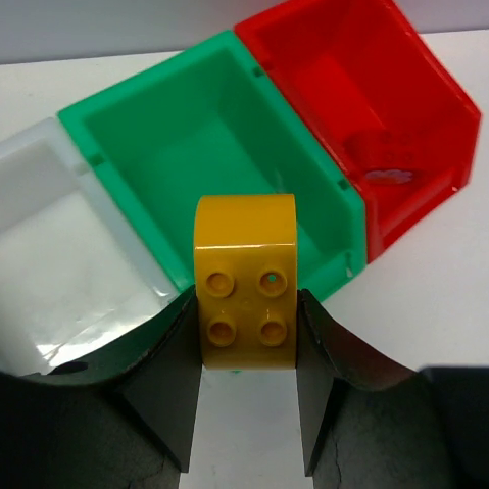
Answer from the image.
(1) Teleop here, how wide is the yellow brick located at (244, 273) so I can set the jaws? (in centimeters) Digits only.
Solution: 3.1
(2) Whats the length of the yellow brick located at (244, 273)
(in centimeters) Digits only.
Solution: 5.7
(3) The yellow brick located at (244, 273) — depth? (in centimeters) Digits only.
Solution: 12.3
